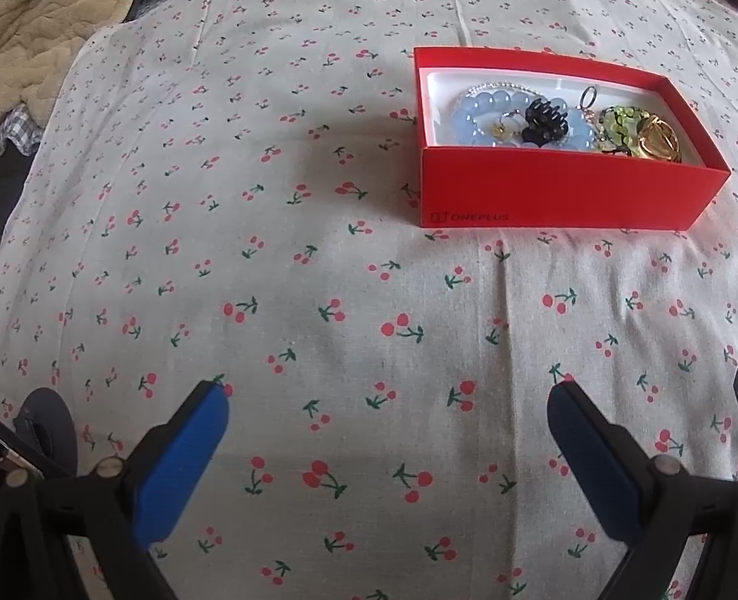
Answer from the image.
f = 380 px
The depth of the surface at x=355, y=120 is 9.2 in.
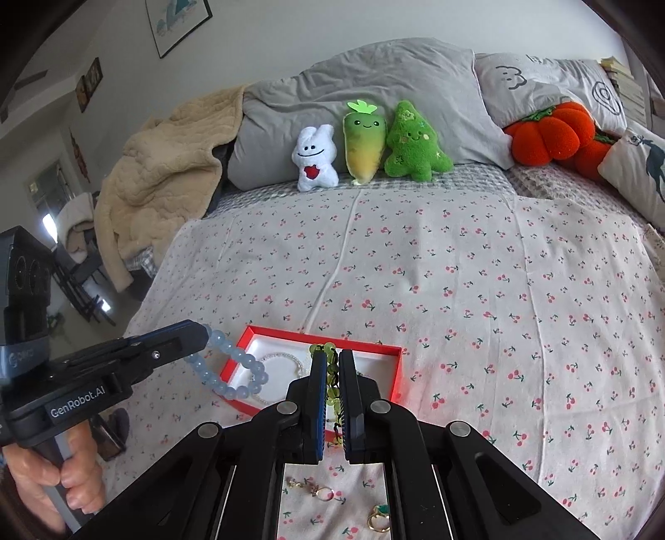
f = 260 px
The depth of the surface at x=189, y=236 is 26.0 in.
